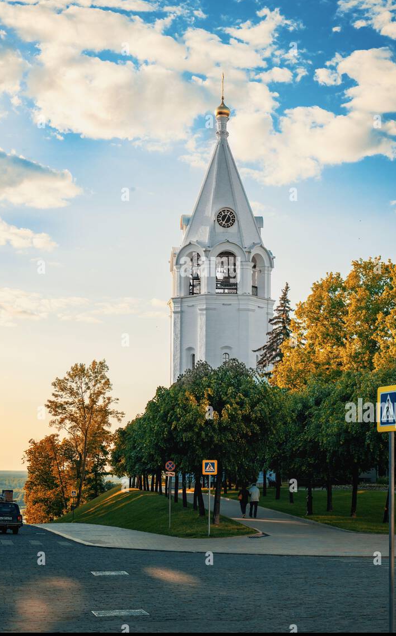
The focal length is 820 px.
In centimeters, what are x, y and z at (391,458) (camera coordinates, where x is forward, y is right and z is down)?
(941, 221, 161)

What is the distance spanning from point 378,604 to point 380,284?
123ft

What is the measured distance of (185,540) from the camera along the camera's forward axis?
30.2 m

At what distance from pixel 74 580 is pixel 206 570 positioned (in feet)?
11.5

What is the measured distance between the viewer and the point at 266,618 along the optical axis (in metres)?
12.4

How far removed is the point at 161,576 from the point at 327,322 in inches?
1346

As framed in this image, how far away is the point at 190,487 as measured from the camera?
6364 centimetres

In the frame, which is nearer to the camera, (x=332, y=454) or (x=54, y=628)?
(x=54, y=628)

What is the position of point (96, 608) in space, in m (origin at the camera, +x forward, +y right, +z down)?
(13.20, -1.60, 4.61)

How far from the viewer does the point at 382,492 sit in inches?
2038

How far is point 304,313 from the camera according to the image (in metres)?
51.8

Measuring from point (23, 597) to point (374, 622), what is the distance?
612cm

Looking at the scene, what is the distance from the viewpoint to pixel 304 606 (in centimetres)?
1373

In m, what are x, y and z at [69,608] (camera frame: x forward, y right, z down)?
(13.31, -2.05, 4.63)

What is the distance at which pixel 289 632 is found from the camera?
11.0 meters

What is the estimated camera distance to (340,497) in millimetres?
49589

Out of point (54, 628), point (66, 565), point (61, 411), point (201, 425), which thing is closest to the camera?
point (54, 628)

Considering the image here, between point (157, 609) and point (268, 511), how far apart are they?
105 feet

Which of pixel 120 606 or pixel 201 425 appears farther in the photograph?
pixel 201 425

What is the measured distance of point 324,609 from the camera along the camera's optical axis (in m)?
13.3

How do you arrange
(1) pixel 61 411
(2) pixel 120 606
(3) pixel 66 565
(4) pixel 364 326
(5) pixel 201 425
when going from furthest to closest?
(1) pixel 61 411, (4) pixel 364 326, (5) pixel 201 425, (3) pixel 66 565, (2) pixel 120 606

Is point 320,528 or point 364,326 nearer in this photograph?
point 320,528
